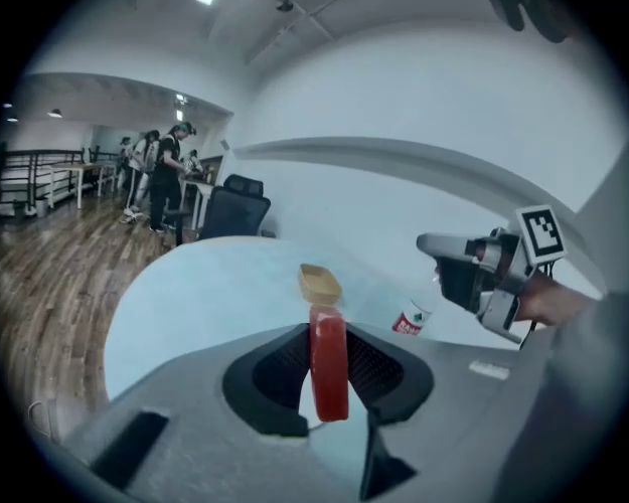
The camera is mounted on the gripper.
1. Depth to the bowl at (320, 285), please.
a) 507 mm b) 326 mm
a
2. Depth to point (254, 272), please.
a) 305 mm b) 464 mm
b
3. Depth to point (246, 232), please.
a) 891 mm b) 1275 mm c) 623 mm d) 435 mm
b
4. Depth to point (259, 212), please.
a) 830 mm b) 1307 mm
b
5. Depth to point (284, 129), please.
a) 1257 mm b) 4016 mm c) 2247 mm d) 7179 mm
a
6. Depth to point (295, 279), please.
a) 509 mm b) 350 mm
a
